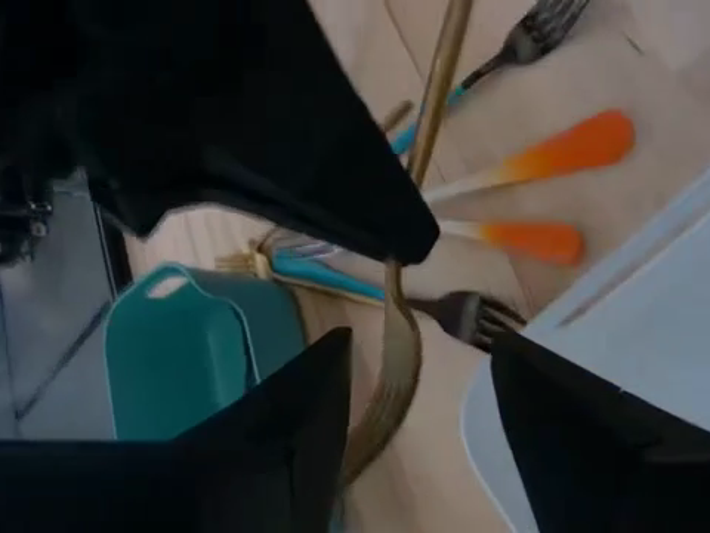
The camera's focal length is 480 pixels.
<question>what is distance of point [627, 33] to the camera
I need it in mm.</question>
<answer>Depth: 184 millimetres.</answer>
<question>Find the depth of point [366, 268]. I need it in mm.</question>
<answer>284 millimetres.</answer>
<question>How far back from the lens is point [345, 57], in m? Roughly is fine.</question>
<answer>Estimated at 0.29 metres.</answer>
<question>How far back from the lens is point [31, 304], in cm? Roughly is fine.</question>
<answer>I'd say 398 centimetres.</answer>
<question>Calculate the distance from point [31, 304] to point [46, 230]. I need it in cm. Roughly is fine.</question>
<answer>Approximately 70 centimetres.</answer>
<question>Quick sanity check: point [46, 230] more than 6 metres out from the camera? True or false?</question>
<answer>false</answer>
